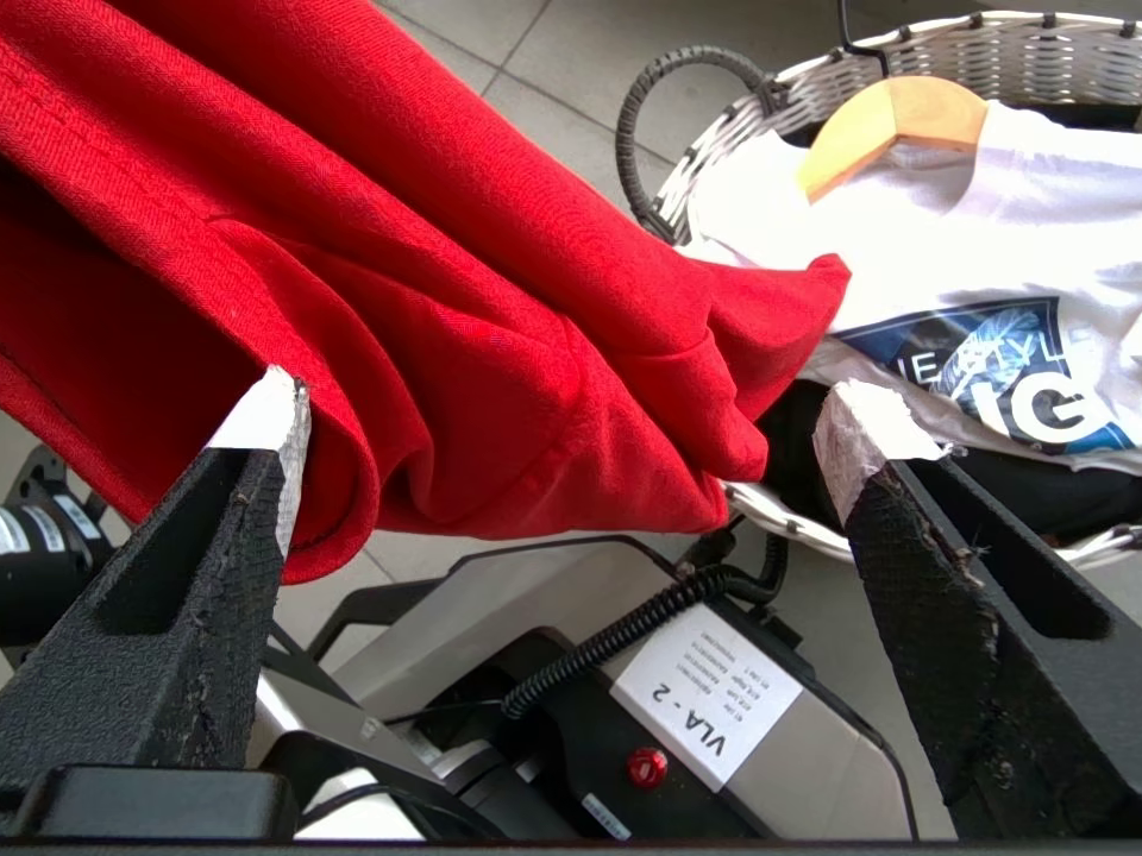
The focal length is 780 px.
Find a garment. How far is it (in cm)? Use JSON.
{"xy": [1053, 253], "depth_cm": 43.6}
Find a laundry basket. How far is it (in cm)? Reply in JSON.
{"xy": [1031, 57], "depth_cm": 48.0}
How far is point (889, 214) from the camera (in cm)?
50.3
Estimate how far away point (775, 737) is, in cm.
52.5
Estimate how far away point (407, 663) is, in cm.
65.6
